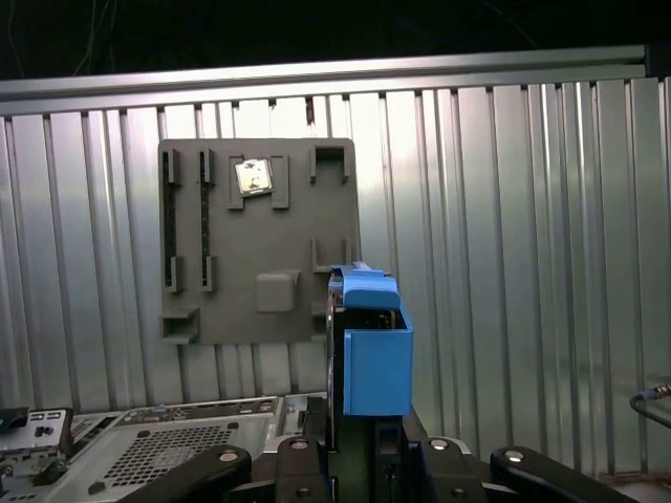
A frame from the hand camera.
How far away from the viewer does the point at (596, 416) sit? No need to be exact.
47 cm
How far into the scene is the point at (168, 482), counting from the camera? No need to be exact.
9 cm
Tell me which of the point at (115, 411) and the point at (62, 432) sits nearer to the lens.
The point at (62, 432)
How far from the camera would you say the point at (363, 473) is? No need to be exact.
12 cm
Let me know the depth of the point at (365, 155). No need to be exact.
45 cm
